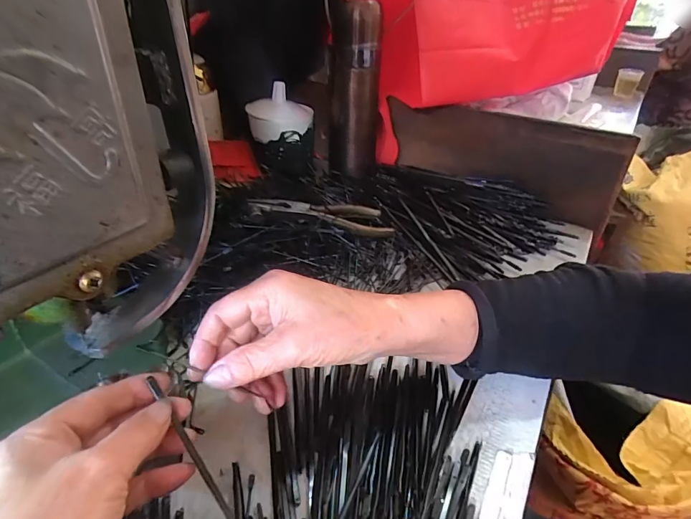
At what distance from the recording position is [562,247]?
0.478 meters

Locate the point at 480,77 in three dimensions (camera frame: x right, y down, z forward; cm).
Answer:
(18.3, -24.7, 56.1)

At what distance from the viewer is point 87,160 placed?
0.153m

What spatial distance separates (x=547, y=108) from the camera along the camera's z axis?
0.695 m

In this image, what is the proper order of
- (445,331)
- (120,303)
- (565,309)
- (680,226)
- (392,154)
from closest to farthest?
(120,303) < (445,331) < (565,309) < (392,154) < (680,226)

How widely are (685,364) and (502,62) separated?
1.443ft

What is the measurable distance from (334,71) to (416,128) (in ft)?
0.457

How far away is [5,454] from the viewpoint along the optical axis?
162mm

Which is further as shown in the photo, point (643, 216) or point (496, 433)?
point (643, 216)

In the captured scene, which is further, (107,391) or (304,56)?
(304,56)

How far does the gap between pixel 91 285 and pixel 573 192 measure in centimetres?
52.8

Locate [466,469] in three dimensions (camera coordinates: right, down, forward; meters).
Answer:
(0.076, 0.131, 0.259)

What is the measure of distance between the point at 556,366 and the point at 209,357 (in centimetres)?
24.5

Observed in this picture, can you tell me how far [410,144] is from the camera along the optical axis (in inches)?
23.78

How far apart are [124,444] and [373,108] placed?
49.4cm

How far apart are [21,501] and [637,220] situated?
1.637 m

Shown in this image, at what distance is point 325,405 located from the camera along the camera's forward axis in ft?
0.972

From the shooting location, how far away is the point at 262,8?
0.672 meters

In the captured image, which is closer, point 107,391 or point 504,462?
point 107,391

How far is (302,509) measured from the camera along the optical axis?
23.7 cm

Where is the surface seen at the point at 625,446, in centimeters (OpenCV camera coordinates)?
(41.8, 28.0, 61.8)

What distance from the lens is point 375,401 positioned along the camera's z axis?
0.988ft

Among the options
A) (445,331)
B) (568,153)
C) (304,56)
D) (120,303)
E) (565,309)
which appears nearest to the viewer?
(120,303)
